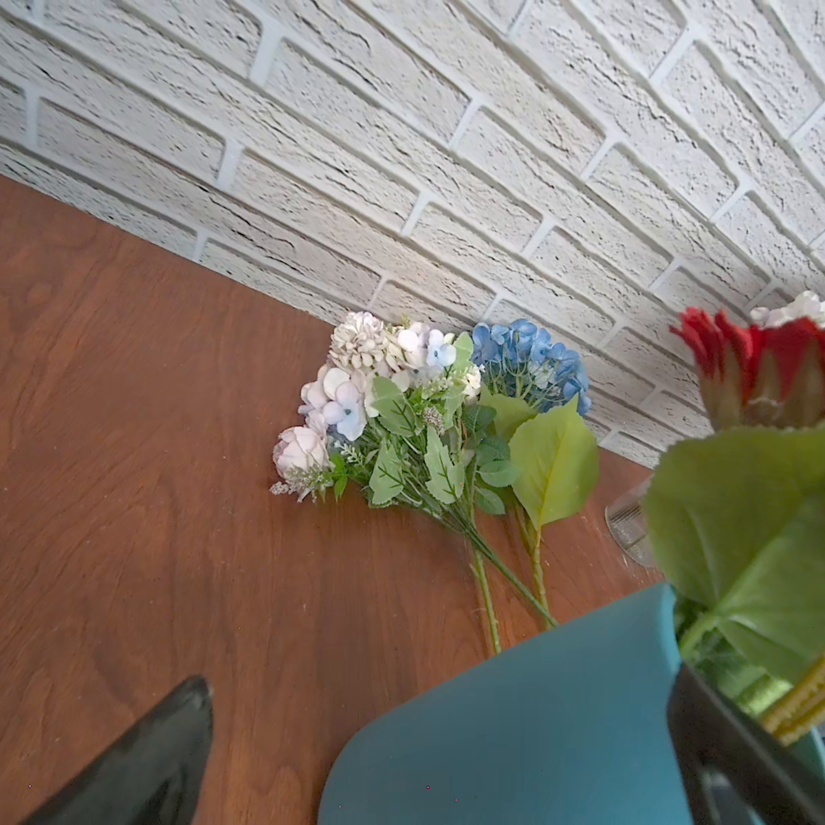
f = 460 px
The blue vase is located 8.2 centimetres from the end effector's fingertips.
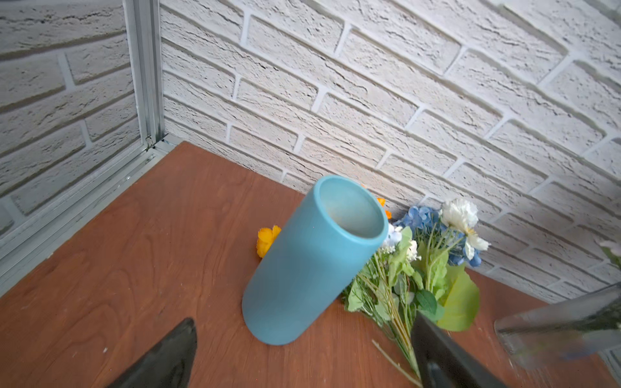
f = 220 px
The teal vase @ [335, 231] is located 7.3 centimetres from the end effector's fingertips.
